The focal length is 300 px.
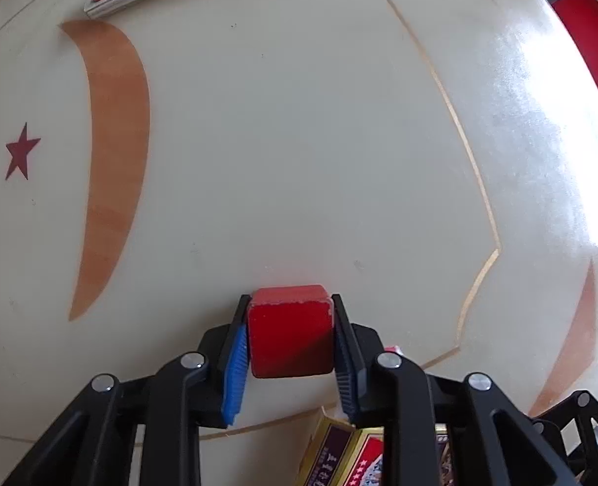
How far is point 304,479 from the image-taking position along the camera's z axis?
12.0cm

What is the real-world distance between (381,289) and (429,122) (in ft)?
0.294

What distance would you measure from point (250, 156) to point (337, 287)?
0.072 meters

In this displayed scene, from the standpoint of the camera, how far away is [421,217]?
14.0 cm

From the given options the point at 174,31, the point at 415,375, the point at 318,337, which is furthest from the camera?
the point at 174,31

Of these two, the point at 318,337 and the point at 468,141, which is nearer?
the point at 318,337

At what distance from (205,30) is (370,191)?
5.00 inches

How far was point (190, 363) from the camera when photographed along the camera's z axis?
0.251 ft

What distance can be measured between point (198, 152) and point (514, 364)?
22.0 cm

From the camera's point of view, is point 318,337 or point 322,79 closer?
point 318,337

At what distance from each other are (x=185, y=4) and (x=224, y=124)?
93mm

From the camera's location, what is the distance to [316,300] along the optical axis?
10.2cm

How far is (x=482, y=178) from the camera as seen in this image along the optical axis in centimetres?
14.2

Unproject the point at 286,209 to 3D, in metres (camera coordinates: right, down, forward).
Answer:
(-0.005, -0.015, 0.136)

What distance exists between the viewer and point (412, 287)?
0.459 ft

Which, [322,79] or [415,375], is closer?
[415,375]

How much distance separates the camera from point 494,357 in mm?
144

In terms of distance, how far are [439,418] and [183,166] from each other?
0.468ft

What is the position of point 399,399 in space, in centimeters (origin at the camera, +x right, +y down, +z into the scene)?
(2.4, 3.8, 6.3)

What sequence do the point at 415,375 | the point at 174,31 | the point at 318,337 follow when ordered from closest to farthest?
the point at 415,375 → the point at 318,337 → the point at 174,31

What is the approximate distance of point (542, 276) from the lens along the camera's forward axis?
0.476 ft

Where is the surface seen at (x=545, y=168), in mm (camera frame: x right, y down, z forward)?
(162, -46, 145)

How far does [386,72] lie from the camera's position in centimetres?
13.8
